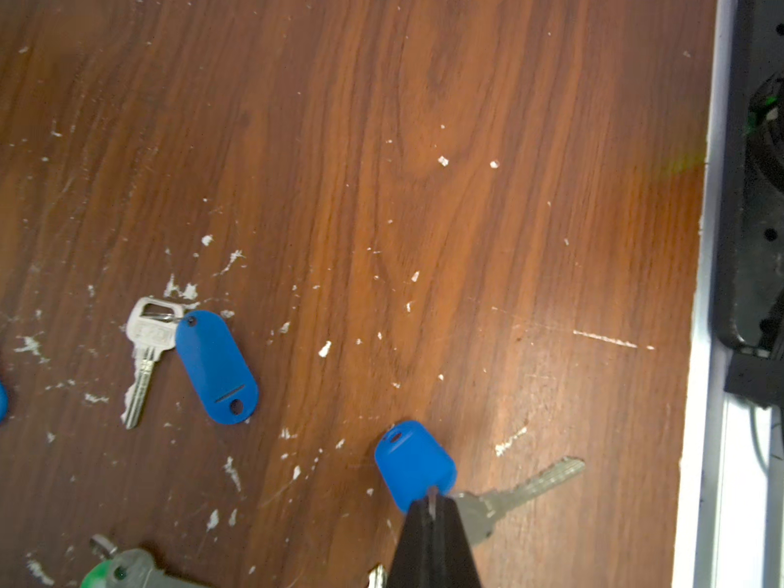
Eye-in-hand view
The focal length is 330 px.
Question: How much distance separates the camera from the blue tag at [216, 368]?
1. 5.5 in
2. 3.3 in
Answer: 1

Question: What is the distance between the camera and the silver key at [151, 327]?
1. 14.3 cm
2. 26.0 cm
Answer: 1

